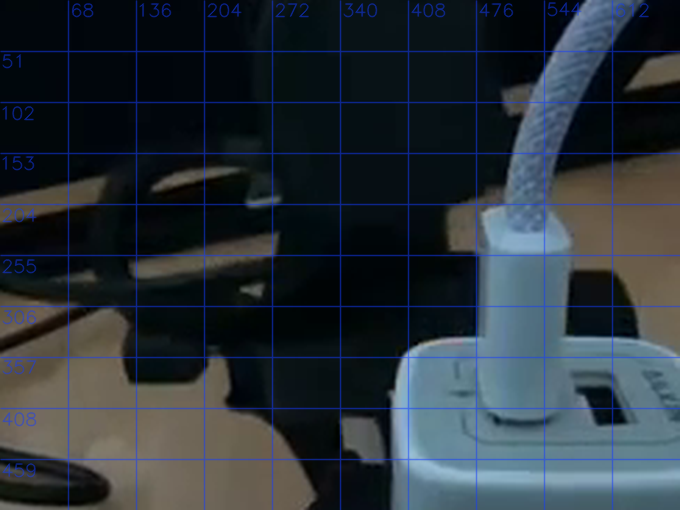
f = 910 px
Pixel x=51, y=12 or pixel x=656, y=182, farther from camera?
pixel x=51, y=12
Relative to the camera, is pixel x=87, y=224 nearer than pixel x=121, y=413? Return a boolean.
false
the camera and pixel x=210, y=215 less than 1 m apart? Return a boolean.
true
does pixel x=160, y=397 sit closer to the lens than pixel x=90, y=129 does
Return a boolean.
true
